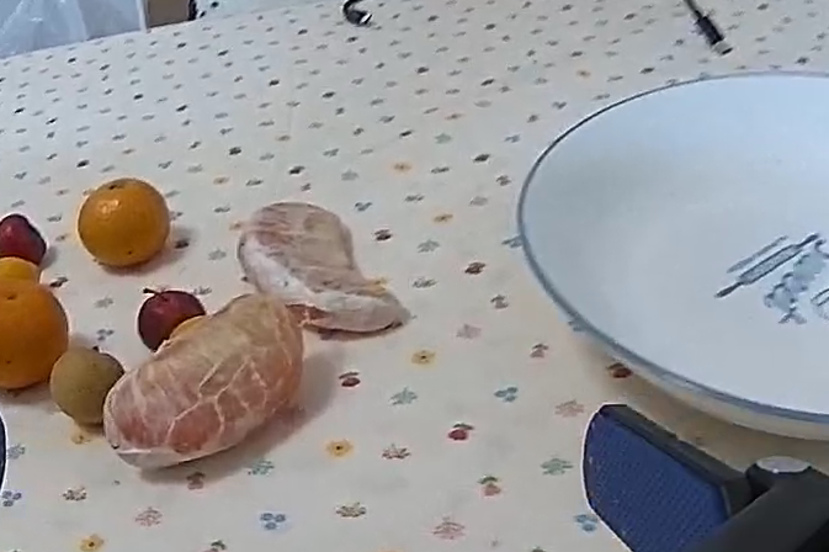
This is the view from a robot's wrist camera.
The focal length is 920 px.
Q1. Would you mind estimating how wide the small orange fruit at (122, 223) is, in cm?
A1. 3.9 centimeters

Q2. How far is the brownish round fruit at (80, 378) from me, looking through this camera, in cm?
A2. 30.0 centimeters

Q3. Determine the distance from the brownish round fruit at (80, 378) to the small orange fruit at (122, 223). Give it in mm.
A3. 96 millimeters

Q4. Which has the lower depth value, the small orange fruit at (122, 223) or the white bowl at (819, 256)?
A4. the white bowl

